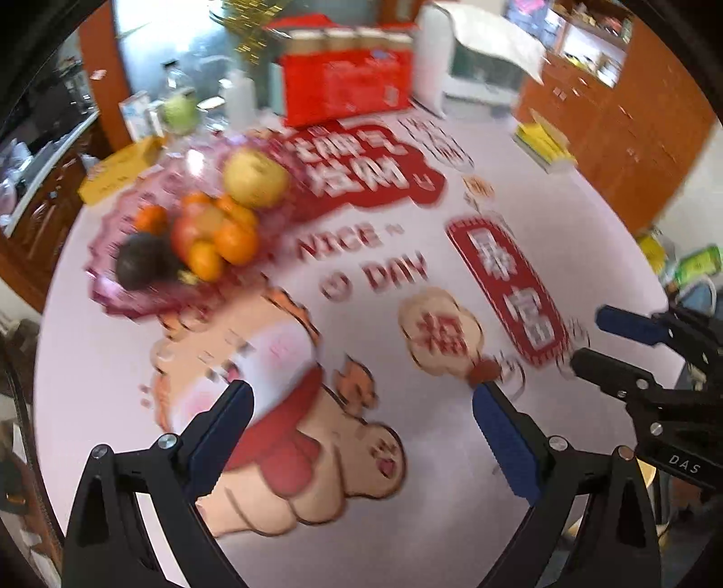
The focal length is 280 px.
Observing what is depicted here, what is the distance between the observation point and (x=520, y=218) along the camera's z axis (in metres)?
0.357

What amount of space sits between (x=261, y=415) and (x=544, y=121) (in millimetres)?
738

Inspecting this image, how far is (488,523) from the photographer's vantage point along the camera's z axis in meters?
0.172

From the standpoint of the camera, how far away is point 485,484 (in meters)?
0.191

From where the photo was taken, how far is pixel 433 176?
1.254 ft

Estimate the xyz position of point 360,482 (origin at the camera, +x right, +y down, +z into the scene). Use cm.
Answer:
(0.1, 14.1, 19.2)

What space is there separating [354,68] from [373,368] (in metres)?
0.502

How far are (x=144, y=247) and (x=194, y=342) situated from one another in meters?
0.107

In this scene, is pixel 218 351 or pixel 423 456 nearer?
pixel 423 456

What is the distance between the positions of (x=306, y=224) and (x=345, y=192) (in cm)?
7.7

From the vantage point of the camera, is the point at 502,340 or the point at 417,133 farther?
the point at 417,133

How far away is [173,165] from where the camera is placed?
0.287 m

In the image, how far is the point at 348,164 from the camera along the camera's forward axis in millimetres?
381

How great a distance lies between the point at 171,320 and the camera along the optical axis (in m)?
0.245

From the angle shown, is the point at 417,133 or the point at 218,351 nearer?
the point at 218,351

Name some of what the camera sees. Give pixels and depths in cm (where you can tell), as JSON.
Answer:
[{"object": "pink fruit plate", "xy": [113, 290]}, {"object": "reddish fruit", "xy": [190, 231], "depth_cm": 22.7}, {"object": "large yellow pear-like fruit", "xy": [255, 179], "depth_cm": 22.8}, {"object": "dark avocado", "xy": [140, 267], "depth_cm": 19.6}]

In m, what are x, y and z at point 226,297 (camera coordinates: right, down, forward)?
(-0.138, -0.009, 0.263)

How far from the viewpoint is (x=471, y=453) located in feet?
0.675
